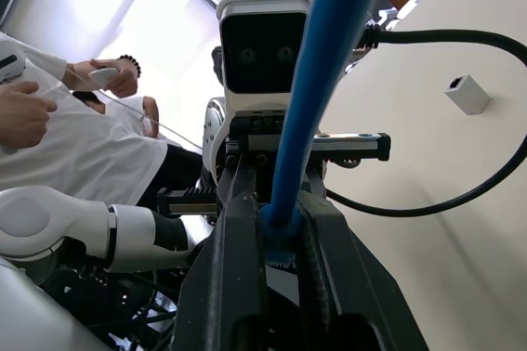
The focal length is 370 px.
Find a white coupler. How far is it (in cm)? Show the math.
Location: (469, 93)
Endpoints: (453, 80), (484, 110)
Size in pixels = √((484 - 453)² + (110 - 80)²) = 43 px
Real size ≈ 4.0 cm
Depth = focal length × real size / size in pixels = 370 × 4.0 / 43 = 34.4 cm
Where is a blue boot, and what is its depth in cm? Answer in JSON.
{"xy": [278, 227], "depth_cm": 8.2}
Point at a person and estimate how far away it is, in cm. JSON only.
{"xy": [35, 133], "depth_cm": 69.0}
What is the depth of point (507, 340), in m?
0.207
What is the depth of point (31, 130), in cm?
68.1
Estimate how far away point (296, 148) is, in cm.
6.7
